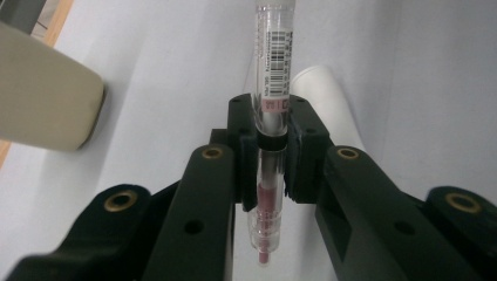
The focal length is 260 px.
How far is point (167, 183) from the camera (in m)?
0.187
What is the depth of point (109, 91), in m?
0.249
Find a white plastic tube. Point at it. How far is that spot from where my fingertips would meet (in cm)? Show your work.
Where the fingertips would meet: pixel (259, 129), depth ≈ 10.8 cm
White plastic tube: pixel (314, 86), depth ≈ 13.3 cm
Forward = object depth − fingertip depth = 13.3 − 10.8 = 2.5 cm
Right of the fingertips ≈ 3.0 cm
Down from the fingertips ≈ -2.4 cm
Straight-line distance = √(forward² + right² + down²) = √(2.5² + 3.0² + (-2.4)²) = 4.6 cm
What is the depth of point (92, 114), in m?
0.234
